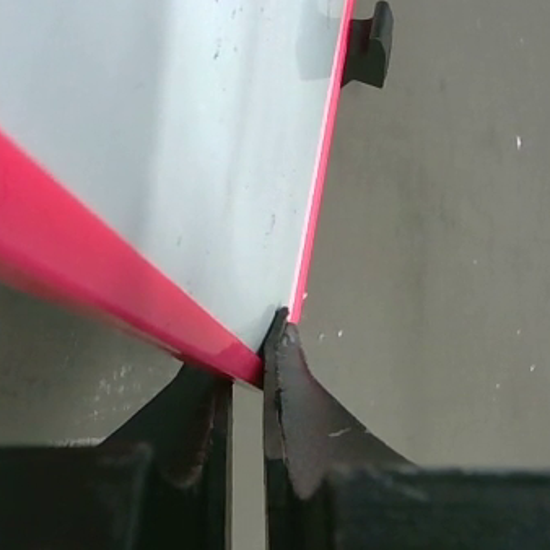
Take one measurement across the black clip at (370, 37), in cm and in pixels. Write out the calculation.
Actual size ≈ 2.8 cm
Edges: (364, 83), (376, 1)
Apparent size = √((376 - 364)² + (83 - 1)²) = 83 px
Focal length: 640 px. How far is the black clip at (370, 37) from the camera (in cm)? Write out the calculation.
Distance from the camera = focal length × actual size / apparent size = 640 × 2.8 / 83 = 21.6 cm
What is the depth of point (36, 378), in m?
0.157
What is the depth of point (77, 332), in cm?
16.4
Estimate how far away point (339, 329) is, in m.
0.221
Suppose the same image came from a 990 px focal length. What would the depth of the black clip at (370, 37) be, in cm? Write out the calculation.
Distance from the camera = focal length × actual size / apparent size = 990 × 2.8 / 83 = 33.4 cm
